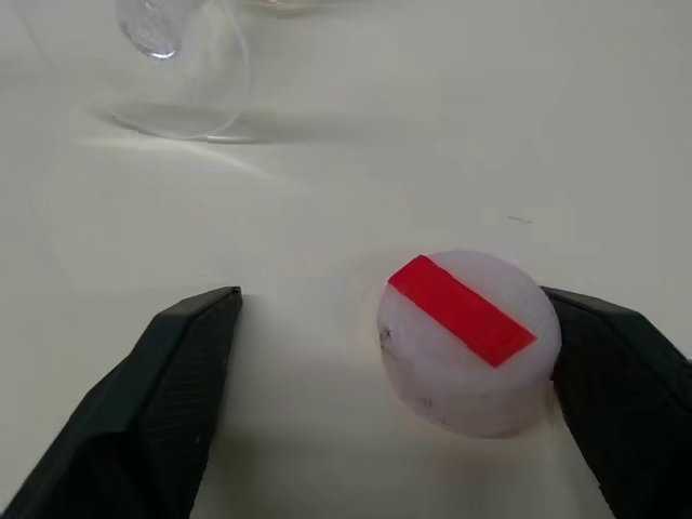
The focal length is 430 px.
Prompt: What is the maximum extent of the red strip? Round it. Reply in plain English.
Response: Maybe 1 in.

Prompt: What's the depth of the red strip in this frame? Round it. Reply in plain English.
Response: I'd say 3 in.

